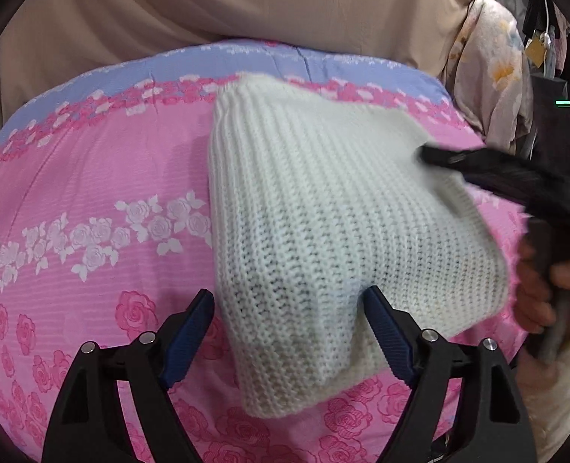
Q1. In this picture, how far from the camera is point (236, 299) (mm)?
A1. about 110 mm

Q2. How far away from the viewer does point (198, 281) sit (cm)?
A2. about 15.5 cm

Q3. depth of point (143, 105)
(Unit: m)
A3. about 0.263 m

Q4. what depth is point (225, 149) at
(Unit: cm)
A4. about 15.2 cm

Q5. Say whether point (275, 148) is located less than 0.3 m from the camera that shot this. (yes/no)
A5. yes

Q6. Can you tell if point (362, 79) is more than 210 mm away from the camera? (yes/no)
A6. yes

